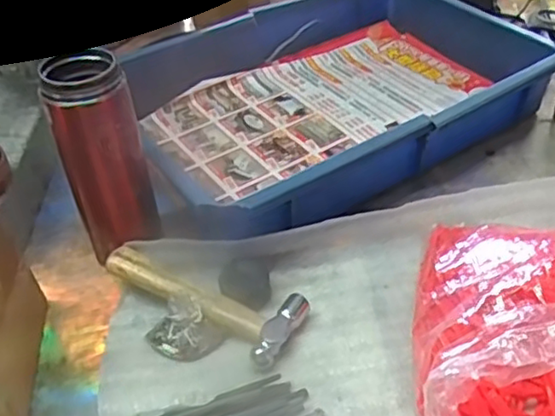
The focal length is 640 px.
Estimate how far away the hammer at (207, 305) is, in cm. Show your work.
Opposite edges: (122, 245), (282, 347)
True size across the view ≈ 14.6 cm
Size in pixels = √((282 - 122)² + (347 - 245)²) = 190 px
Depth = focal length · true size / size in pixels = 640 · 14.6 / 190 = 49.2 cm
